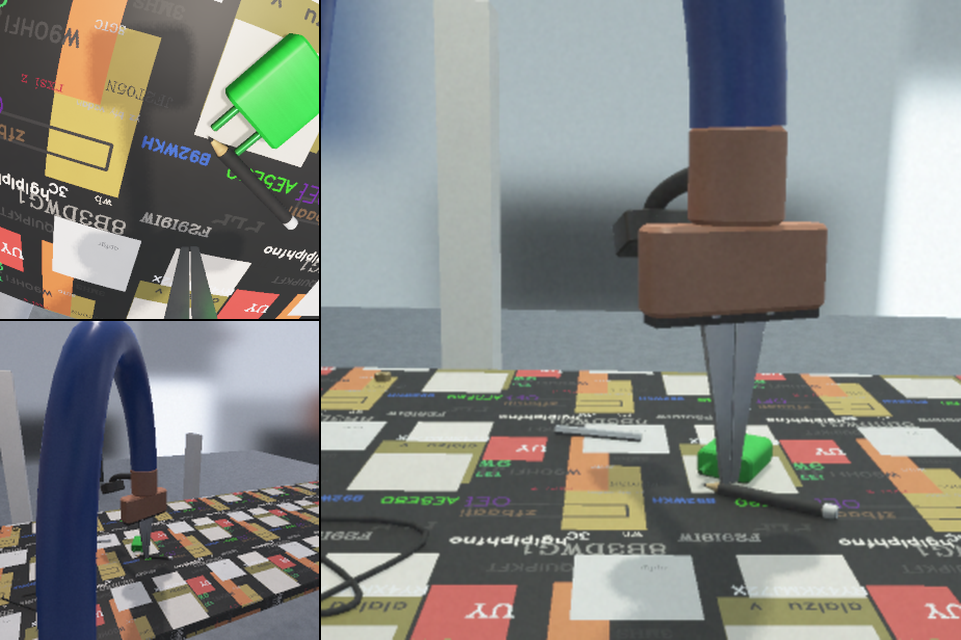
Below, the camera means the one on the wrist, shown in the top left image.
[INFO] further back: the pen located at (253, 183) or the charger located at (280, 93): the pen
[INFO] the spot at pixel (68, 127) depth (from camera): 16.2 centimetres
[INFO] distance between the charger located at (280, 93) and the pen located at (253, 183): 5.7 centimetres
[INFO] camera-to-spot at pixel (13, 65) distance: 14.7 centimetres
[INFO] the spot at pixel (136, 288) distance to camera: 22.3 centimetres
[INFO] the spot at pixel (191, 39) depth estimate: 13.5 centimetres
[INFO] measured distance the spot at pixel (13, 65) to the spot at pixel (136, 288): 18.8 centimetres
